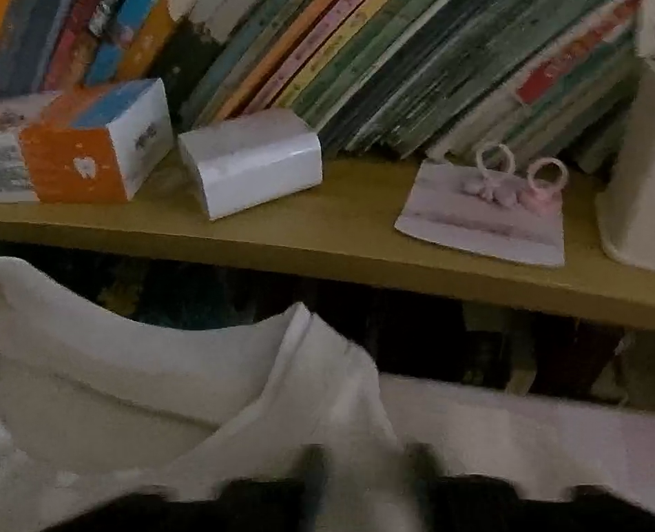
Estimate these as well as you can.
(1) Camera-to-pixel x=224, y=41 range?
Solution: 0.23 m.
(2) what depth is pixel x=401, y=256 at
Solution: 0.19 m.
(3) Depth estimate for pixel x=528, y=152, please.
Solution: 0.21 m.
